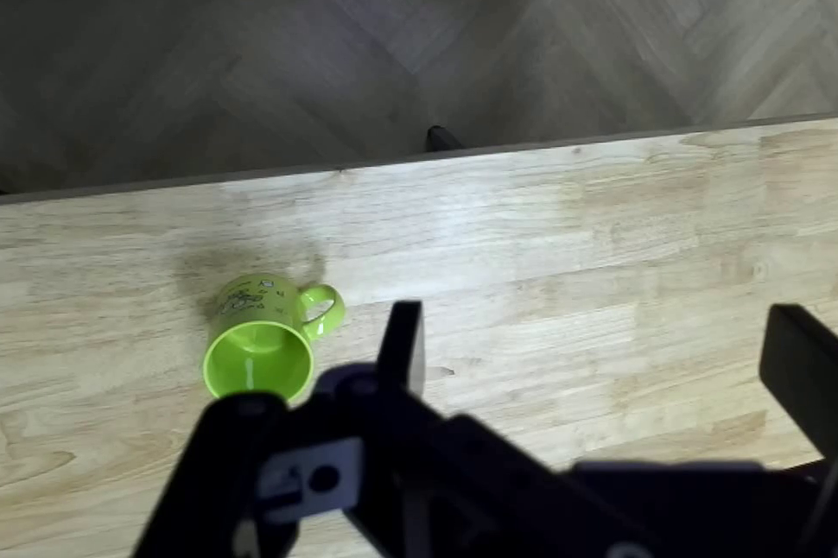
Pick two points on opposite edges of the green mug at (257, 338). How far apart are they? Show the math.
Real span ~ 9.1 cm
Edges: (209, 329), (311, 349)
Span in the image = sqrt((311 - 209)**2 + (349 - 329)**2) = 104 px
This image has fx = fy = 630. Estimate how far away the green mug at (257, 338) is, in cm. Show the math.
Depth = focal length * real span / span in the image = 630 * 9.1 / 104 = 55.1 cm
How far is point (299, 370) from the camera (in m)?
0.554
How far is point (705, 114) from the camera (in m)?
1.445
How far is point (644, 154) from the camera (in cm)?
65.2
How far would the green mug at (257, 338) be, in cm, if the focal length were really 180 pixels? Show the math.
Depth = focal length * real span / span in the image = 180 * 9.1 / 104 = 15.8 cm
